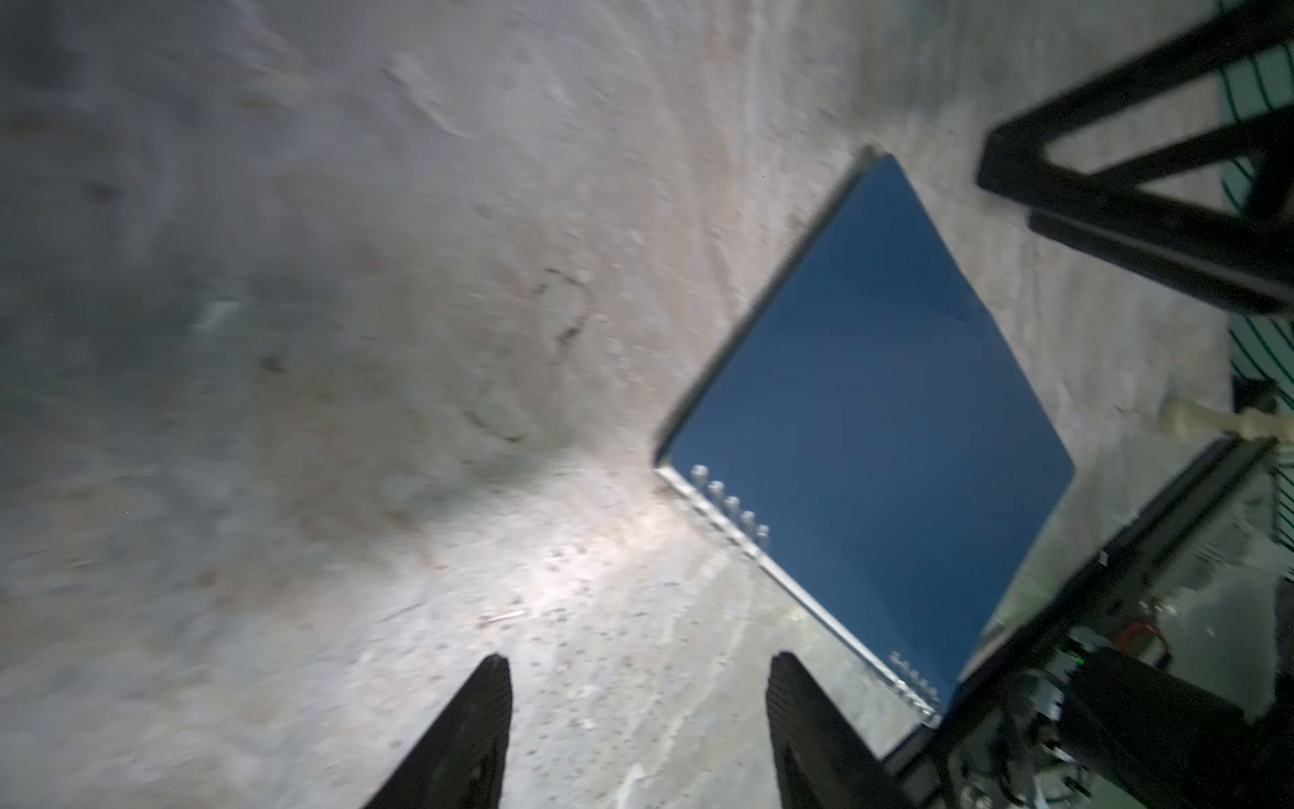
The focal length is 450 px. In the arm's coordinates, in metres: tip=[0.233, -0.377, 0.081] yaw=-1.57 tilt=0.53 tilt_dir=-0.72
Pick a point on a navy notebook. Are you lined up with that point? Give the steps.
Navy notebook: at (865, 447)
Going straight down, the gripper lands at: (566, 544)
Gap right in the picture ≈ 0.137 m
Gap up in the picture ≈ 0.025 m
Picture right, in the arm's axes = (cos(yaw), sin(yaw)) = (cos(-1.57), sin(-1.57)) = (0.001, -1.000)
Picture up, in the arm's axes = (-sin(yaw), cos(yaw)) = (1.000, 0.001)
Move = gap right × picture right + gap up × picture up = 0.137 × (0.001, -1.000) + 0.025 × (1.000, 0.001) = (0.025, -0.137) m
Goal = tip + move = (0.233, -0.377) + (0.025, -0.137) = (0.258, -0.514) m
Length of the move = √(0.025² + (-0.137)²) = 0.139 m
Lined up (within 0.02 m)? 0.139 ≥ 0.02, so no
